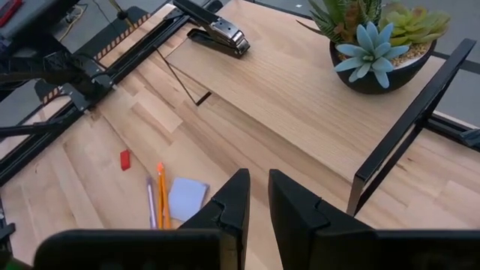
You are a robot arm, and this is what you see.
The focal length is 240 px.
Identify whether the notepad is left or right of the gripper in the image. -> Left, that's it.
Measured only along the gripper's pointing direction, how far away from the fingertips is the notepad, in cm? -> 30.3 centimetres along the approach axis.
